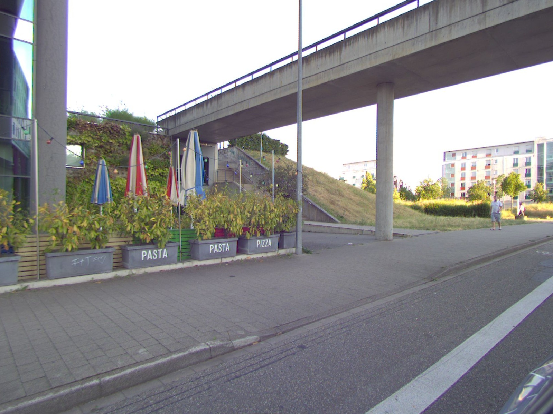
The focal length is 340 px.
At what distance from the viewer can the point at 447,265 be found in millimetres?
7501

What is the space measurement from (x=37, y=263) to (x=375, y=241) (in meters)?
9.48

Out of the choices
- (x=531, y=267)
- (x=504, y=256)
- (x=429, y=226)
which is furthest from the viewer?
(x=429, y=226)

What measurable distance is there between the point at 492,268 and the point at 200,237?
21.2 ft

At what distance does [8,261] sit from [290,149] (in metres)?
28.1

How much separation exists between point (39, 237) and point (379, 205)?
1038 centimetres

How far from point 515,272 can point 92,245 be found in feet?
27.6

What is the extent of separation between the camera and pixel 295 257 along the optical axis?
8325mm

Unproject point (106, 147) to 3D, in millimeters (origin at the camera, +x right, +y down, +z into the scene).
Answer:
(-9319, -3136, 18534)

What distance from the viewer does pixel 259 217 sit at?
8381 millimetres

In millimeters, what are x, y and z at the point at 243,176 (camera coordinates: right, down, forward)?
(-2598, -2302, 26635)

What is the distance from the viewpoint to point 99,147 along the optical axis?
18.5m

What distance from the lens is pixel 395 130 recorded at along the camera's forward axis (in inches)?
500

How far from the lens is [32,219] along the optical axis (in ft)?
17.8

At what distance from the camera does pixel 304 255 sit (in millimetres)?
8504

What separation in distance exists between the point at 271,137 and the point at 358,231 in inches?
671

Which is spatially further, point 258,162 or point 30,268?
point 258,162

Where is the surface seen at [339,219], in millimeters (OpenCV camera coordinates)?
(3663, 697, 19990)

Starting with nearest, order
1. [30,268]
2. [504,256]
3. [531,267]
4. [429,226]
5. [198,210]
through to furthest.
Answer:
[30,268]
[198,210]
[531,267]
[504,256]
[429,226]

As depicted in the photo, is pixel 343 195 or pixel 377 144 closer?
pixel 377 144

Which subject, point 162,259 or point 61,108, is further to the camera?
point 61,108

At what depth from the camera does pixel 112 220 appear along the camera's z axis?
5.96m

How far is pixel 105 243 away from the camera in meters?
6.12
